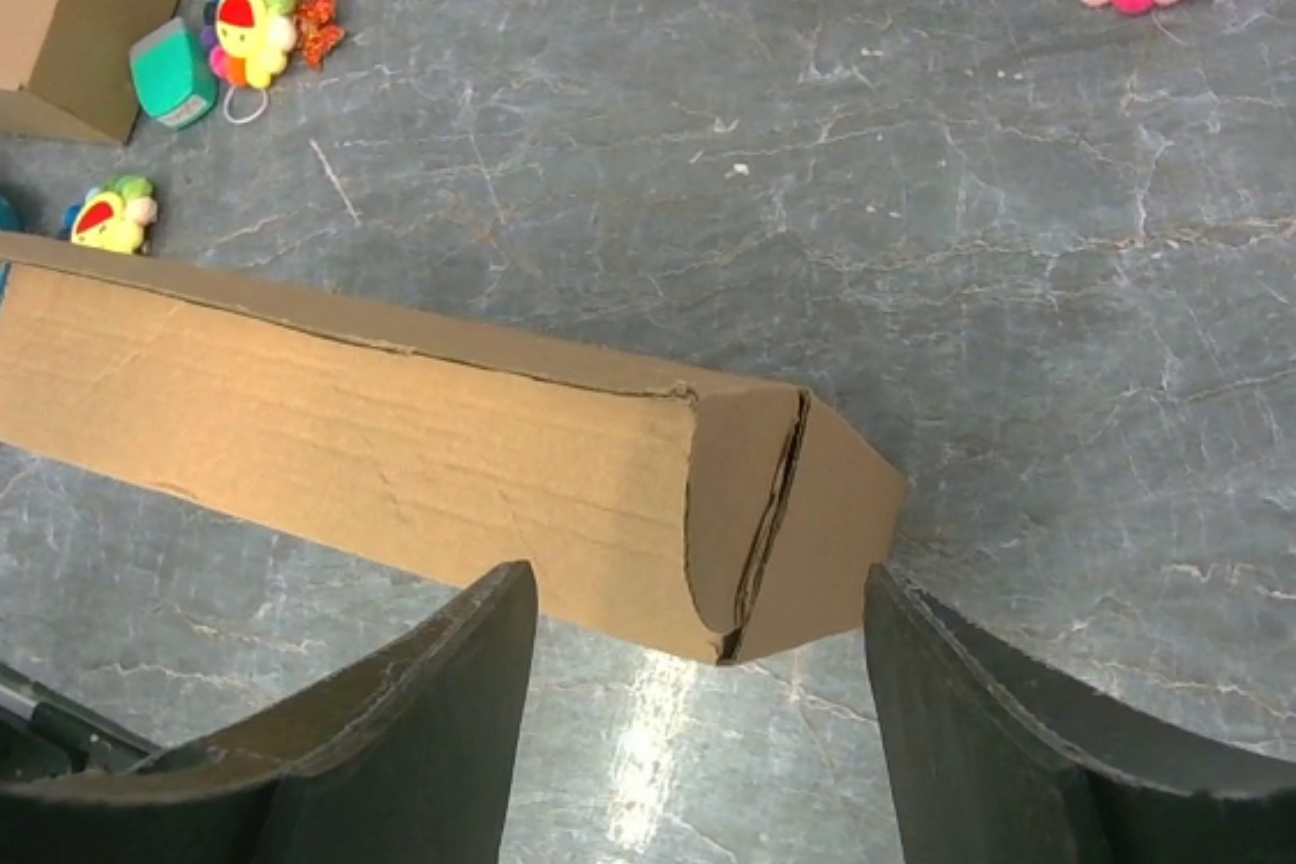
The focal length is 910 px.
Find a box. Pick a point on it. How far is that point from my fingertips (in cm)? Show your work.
Where the fingertips would meet: at (698, 583), depth ~ 14.9 cm
Box: at (701, 514), depth ~ 16.8 cm
Ahead = object depth - fingertip depth = 16.8 - 14.9 = 1.9 cm
Right of the fingertips ~ 0.0 cm
Down from the fingertips ~ -1.0 cm
Total distance = sqrt(ahead**2 + right**2 + down**2) = sqrt(1.9**2 + 0.0**2 + (-1.0)**2) = 2.1 cm
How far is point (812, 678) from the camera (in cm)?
36.2
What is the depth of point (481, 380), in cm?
21.4
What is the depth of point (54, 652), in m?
0.49
